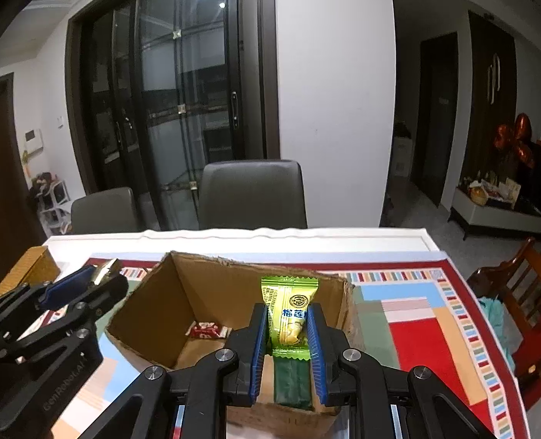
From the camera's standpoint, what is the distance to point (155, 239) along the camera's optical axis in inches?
24.40

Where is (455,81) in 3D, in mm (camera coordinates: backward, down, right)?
(-1588, -1537, 1861)

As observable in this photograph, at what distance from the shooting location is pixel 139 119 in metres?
1.307

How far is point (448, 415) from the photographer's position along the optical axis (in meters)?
0.035

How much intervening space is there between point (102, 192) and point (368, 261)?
92.4cm

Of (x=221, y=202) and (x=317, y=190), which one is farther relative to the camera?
(x=317, y=190)

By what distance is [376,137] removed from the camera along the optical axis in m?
1.109

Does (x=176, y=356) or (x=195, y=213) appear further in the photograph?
(x=195, y=213)

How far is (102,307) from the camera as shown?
11.4 centimetres

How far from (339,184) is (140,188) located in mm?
1434

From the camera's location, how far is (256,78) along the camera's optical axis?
1.125 metres

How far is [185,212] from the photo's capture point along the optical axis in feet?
5.392

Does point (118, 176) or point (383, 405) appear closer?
point (383, 405)

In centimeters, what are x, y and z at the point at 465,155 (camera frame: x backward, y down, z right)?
(-165.4, -69.2, 183.8)

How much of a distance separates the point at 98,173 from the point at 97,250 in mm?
1416

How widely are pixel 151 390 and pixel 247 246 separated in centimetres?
51.2

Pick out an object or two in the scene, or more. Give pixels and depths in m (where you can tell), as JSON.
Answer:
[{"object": "woven golden box", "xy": [29, 267]}, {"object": "green snack packet", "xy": [287, 311], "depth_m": 0.113}, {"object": "open cardboard box", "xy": [159, 300], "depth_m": 0.274}, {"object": "wooden chair", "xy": [533, 288]}, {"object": "dark green bar", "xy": [290, 381], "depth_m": 0.249}, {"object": "small red wrapped candy", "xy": [208, 330], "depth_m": 0.318}]

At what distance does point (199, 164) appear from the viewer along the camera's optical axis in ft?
4.745
